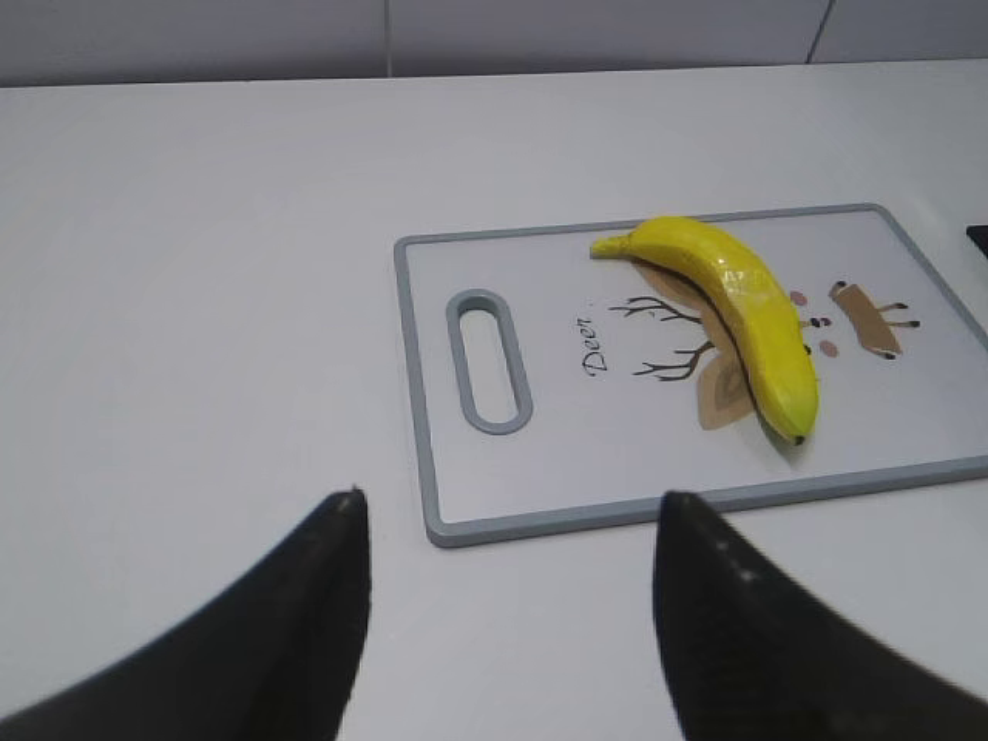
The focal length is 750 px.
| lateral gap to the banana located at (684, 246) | Right 11 cm |
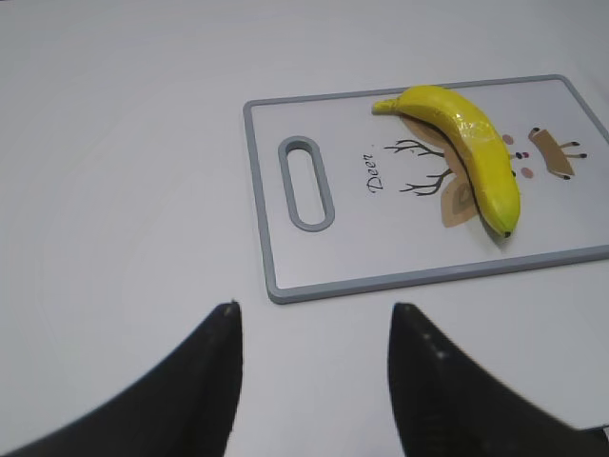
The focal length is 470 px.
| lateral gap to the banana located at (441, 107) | Right 12 cm |
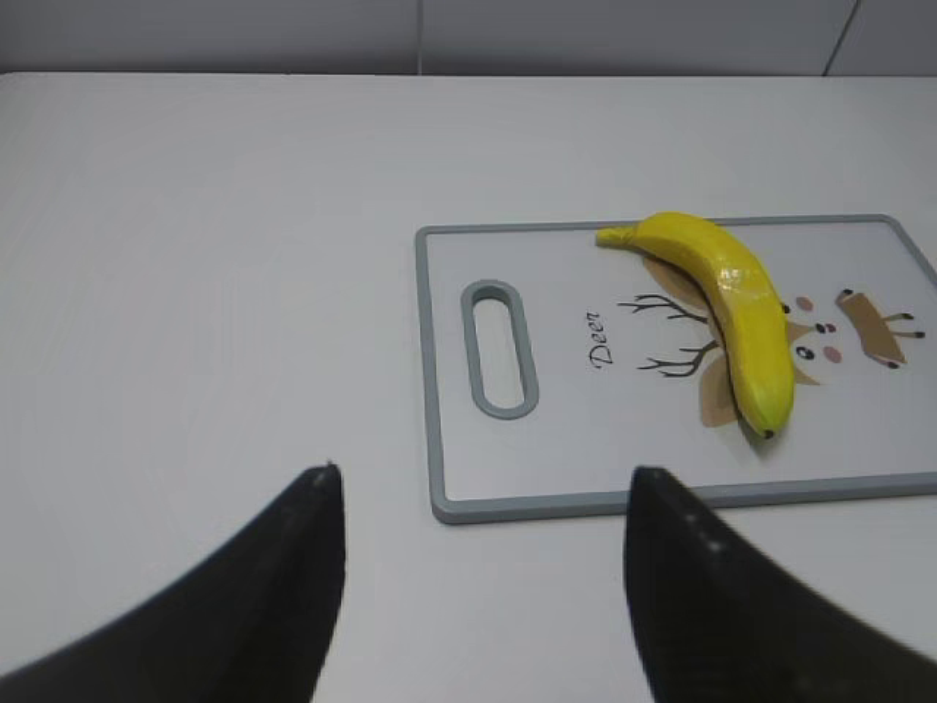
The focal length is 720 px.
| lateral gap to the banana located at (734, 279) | Right 16 cm |
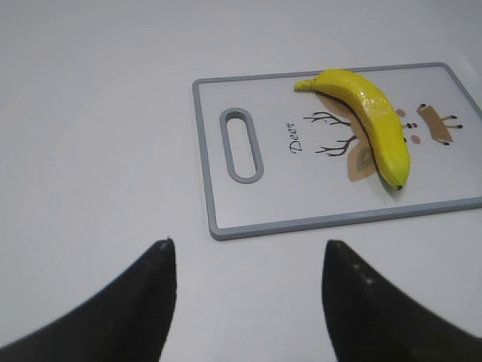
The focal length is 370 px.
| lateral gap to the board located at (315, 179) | Right 8 cm |
